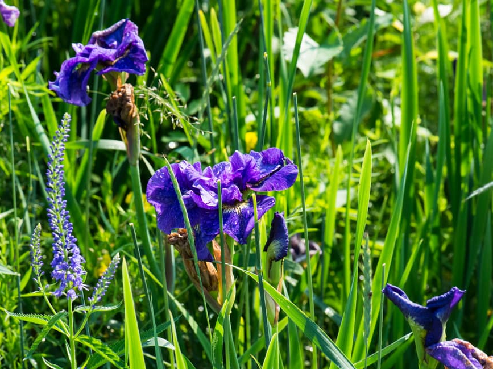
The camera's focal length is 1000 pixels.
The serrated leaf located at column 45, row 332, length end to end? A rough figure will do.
The length of the serrated leaf located at column 45, row 332 is about 4 cm.

